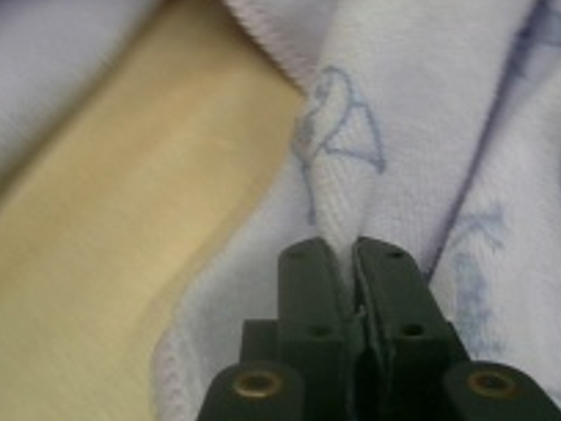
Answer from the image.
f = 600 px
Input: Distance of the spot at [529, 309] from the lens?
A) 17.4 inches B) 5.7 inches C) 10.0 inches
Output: B)
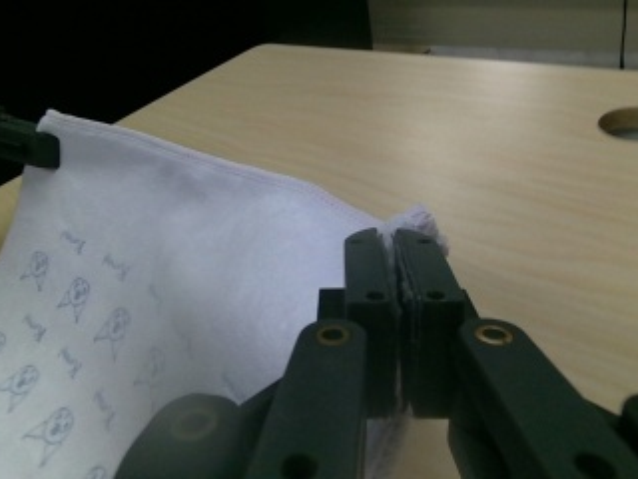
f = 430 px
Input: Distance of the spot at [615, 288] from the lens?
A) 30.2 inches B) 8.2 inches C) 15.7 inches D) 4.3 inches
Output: B)
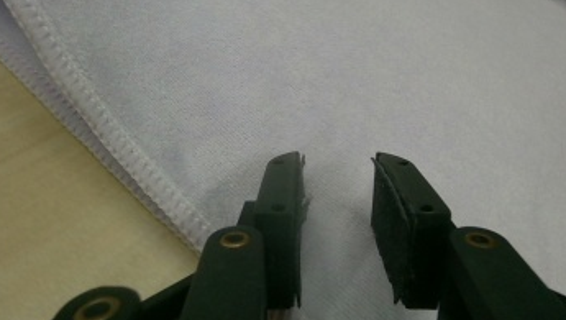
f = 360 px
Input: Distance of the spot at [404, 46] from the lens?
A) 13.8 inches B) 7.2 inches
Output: B)
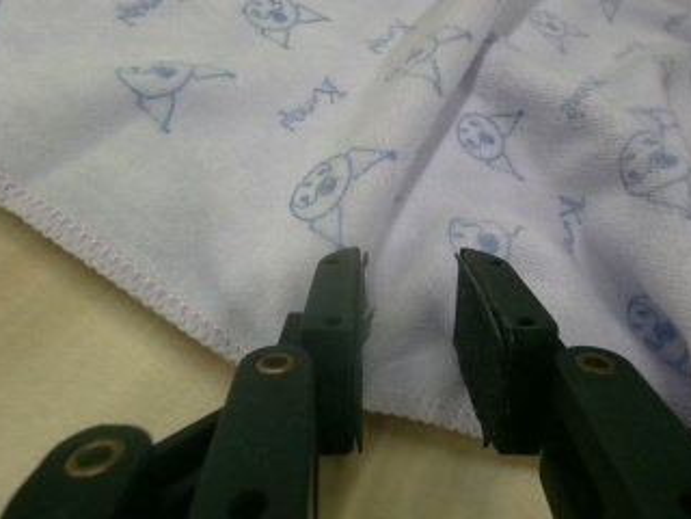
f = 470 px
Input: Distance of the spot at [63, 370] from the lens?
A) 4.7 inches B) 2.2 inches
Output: A)
